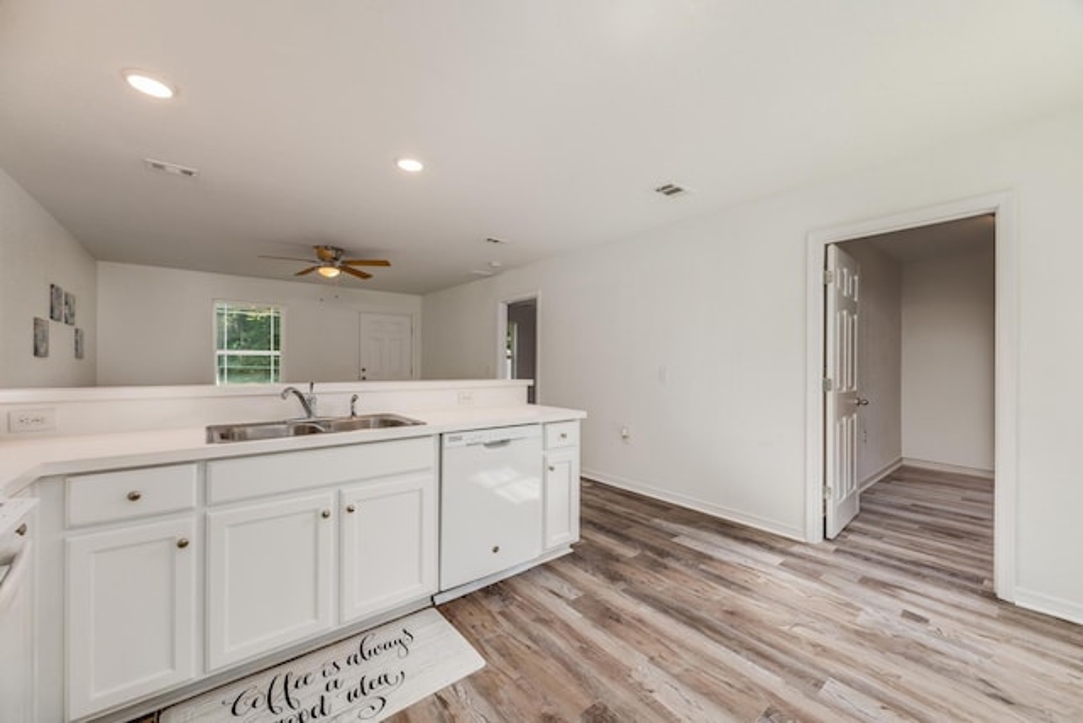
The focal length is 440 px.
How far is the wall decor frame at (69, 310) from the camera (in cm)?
394.9
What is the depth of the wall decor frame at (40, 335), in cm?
326.4
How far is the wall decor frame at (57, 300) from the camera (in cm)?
357.6
